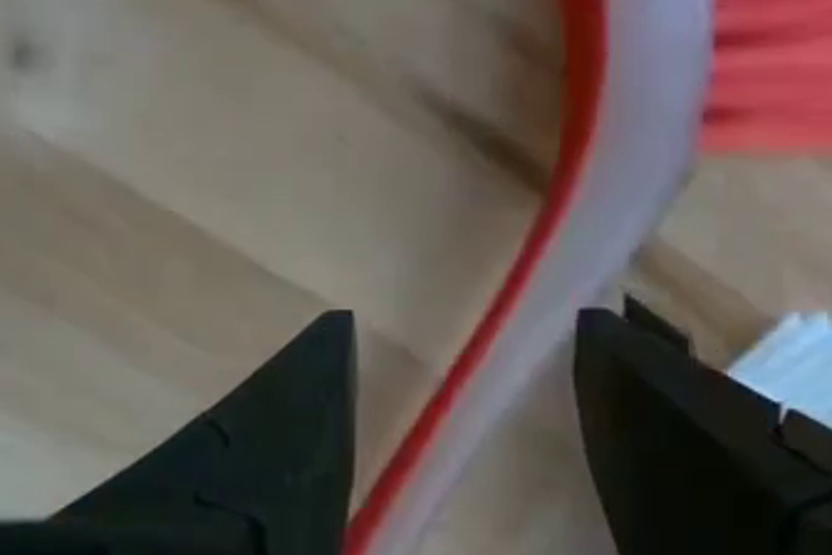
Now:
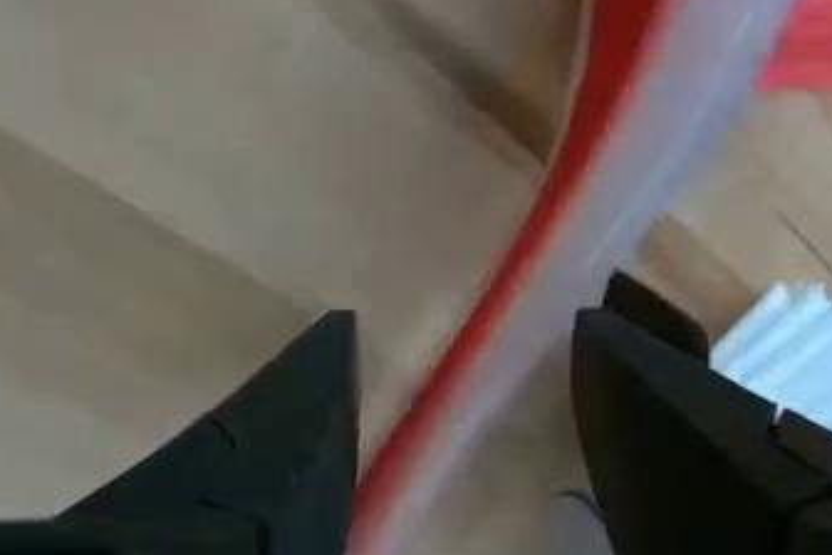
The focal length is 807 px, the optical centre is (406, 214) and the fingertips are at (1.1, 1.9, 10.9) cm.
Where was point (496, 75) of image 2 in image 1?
[510, 140]
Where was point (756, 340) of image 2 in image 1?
[774, 361]
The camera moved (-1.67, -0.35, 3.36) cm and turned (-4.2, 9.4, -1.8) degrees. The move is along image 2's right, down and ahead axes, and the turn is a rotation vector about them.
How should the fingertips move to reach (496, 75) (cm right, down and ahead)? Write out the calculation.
In image 1: (510, 140)
Lens distortion: small
Corrected for the turn = (510, 140) rotated by (4.2, -9.4, 1.8) degrees = (381, 82)
Disparity in x = 381 - 496 = -115 px
Pixels from centre = 381 - 406 = -25 px
Depth = (focal length × move right - pixels from centre × move ahead) / disparity = (807 × (-1.67) - (-25) × 3.36) / (-115) = (-1347.69 - (-84)) / (-115) = -1263.69 / (-115) = 11.0 cm
Right of the camera = (x - centre x) × depth / focal length = (496 - 406) × 11.0 / 807 = 1.2 cm
Down from the camera = (y - centre y) × depth / focal length = (75 - 214) × 11.0 / 807 = -1.9 cm
Offset = (right, down, depth) - fingertips = (1.2, -1.9, 11.0) - (1.1, 1.9, 10.9) = (0.1, -3.8, 0.1) cm
Between the fingers? no
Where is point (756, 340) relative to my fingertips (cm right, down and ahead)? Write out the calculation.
In image 1: (774, 361)
Lens distortion: small
Corrected for the turn = (774, 361) rotated by (4.2, -9.4, 1.8) degrees = (618, 303)
Disparity in x = 618 - 756 = -138 px
Pixels from centre = 618 - 406 = 212 px
Depth = (focal length × move right - pixels from centre × move ahead) / disparity = (807 × (-1.67) - 212 × 3.36) / (-138) = (-1347.69 - 712.32) / (-138) = -2060.01 / (-138) = 14.9 cm
Right of the camera = (x - centre x) × depth / focal length = (756 - 406) × 14.9 / 807 = 6.5 cm
Down from the camera = (y - centre y) × depth / focal length = (340 - 214) × 14.9 / 807 = 2.3 cm
Offset = (right, down, depth) - fingertips = (6.5, 2.3, 14.9) - (1.1, 1.9, 10.9) = (5.4, 0.4, 4.0) cm
Between the fingers? no
